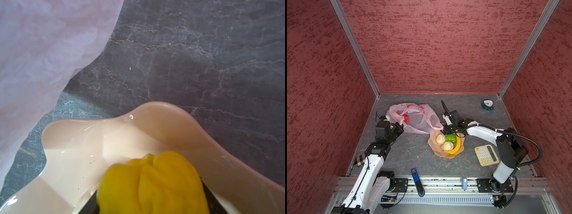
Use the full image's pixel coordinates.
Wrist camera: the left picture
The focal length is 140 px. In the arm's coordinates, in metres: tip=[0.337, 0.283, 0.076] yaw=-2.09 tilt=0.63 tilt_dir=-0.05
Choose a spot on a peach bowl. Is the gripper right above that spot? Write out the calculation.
Peach bowl: at (74, 143)
Spot straight below the gripper: (148, 188)
Offset right in the picture ≈ -0.073 m
Offset up in the picture ≈ 0.025 m
Picture right, in the arm's axes = (cos(yaw), sin(yaw)) = (cos(-2.09), sin(-2.09)) = (-0.496, -0.868)
Picture up, in the arm's axes = (-sin(yaw), cos(yaw)) = (0.868, -0.496)
Move = offset right * picture right + offset up * picture up = -0.073 * (-0.496, -0.868) + 0.025 * (0.868, -0.496) = (0.058, 0.051) m
Goal = tip + move = (0.337, 0.283) + (0.058, 0.051) = (0.395, 0.334) m
Length of the move = sqrt(0.058^2 + 0.051^2) = 0.077 m
Lined up (within 0.02 m)? 0.077 >= 0.02, so no
